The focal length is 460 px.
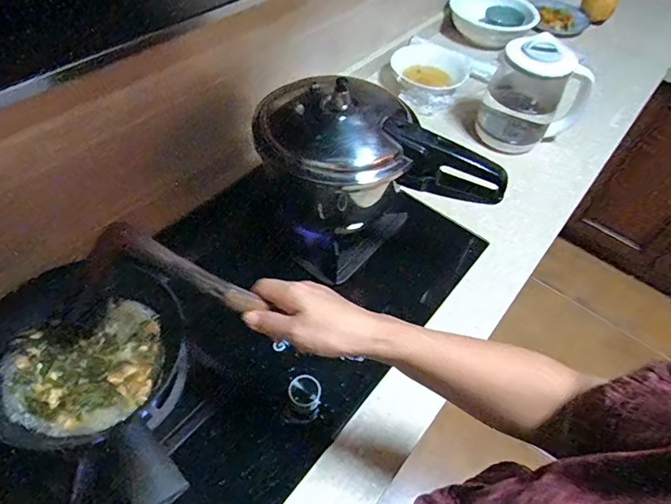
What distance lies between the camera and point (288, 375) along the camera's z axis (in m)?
0.634

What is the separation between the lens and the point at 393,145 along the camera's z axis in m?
0.618

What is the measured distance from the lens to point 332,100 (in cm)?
62.4

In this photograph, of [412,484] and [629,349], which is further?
[629,349]

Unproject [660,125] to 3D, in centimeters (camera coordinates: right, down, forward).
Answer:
(97.4, -37.9, 136.4)

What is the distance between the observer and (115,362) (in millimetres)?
534

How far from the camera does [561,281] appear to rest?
177.6cm

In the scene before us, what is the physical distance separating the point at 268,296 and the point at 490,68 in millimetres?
929

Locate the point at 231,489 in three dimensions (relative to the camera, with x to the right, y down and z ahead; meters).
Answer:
(-0.131, 0.298, 0.574)

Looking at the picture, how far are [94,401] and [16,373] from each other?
0.094m

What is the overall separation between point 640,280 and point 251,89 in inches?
64.02

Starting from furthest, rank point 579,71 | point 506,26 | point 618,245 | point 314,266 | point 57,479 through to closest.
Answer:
point 618,245 > point 506,26 > point 579,71 > point 314,266 > point 57,479

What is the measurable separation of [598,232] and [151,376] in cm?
171.7

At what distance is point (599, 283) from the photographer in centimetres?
176.4

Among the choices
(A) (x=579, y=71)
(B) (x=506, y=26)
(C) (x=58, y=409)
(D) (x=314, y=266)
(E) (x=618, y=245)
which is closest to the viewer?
(C) (x=58, y=409)

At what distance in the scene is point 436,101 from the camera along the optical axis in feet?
3.422

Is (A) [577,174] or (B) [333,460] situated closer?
(B) [333,460]

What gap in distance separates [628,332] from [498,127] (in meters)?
1.175

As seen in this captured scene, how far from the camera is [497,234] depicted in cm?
83.4

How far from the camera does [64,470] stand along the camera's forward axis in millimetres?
548

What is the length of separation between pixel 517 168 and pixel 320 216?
0.480 meters

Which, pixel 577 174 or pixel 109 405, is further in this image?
pixel 577 174

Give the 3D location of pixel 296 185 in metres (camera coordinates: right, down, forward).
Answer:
(-0.058, -0.099, 0.678)
